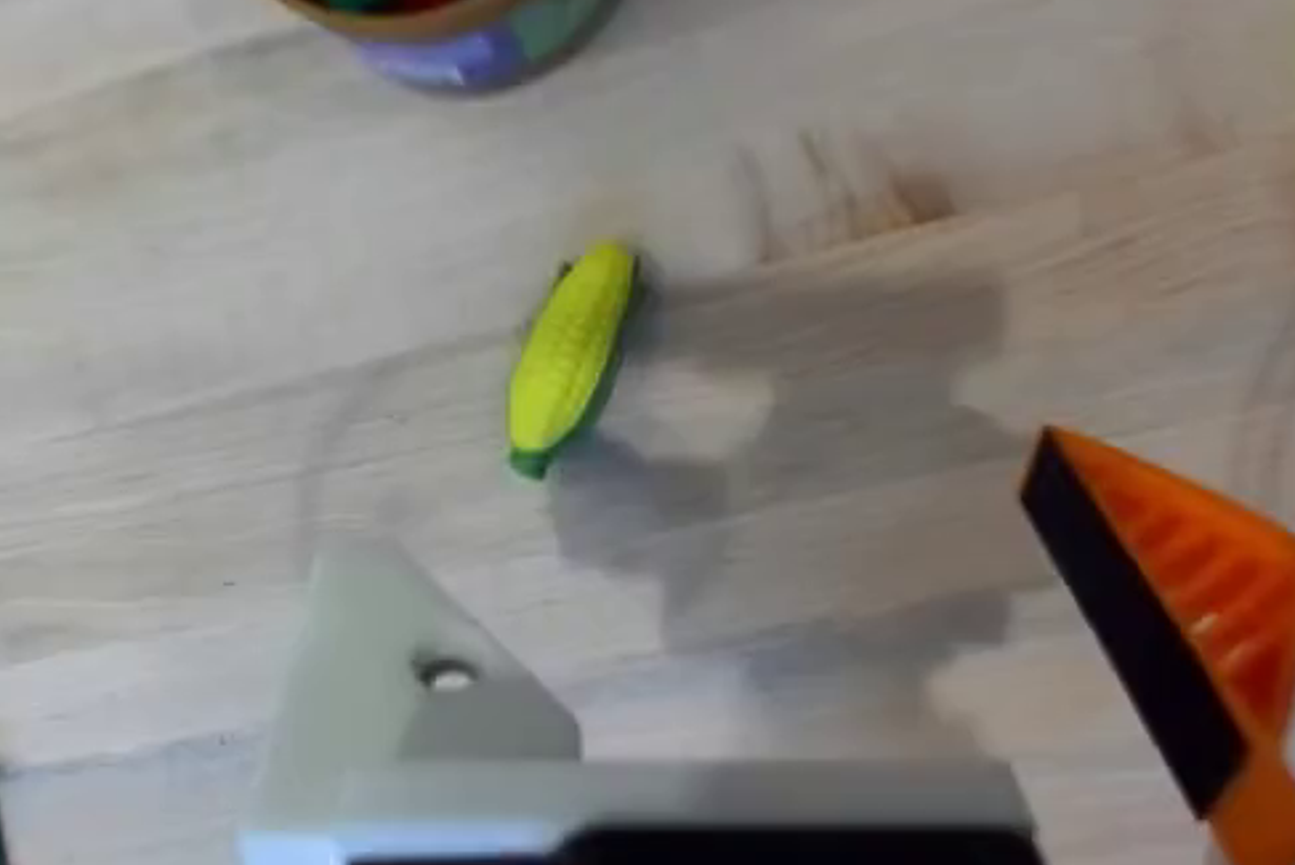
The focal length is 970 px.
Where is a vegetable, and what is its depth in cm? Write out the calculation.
Pixel: (573, 357)
Edge pixels: (528, 474), (609, 240)
Size in the image = sqrt((609 - 528)^2 + (474 - 240)^2) = 248 px
Real size ≈ 9.2 cm
Depth = focal length * real size / size in the image = 970 * 9.2 / 248 = 36.0 cm
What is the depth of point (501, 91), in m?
0.380
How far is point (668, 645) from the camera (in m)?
0.382
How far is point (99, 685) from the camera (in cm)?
42.2
